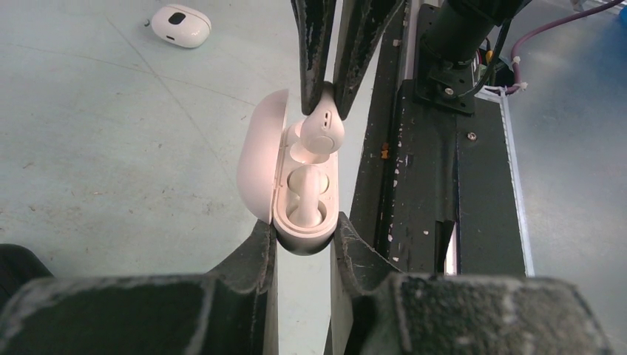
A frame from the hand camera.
Q1. The spot at pixel 461,259 and the spot at pixel 449,51: distance in centimeters? A rough figure will do.
A1. 24 centimeters

Q2. How far is the spot at pixel 461,259 from where the picture was taken in centimeters? A rough figure will do.
A2. 25 centimeters

Q3. Estimate depth: the spot at pixel 509,235. In centimeters, please. A rough figure will do.
A3. 28 centimeters

Q4. Which is farther away in this picture, the spot at pixel 81,38 or the spot at pixel 310,237?
A4. the spot at pixel 81,38

Q5. Given 10 centimeters, is the spot at pixel 134,184 nearer the camera than that?
A5. no

Q6. Find out if the spot at pixel 301,288 is farther than 50 centimeters from the camera
A6. no

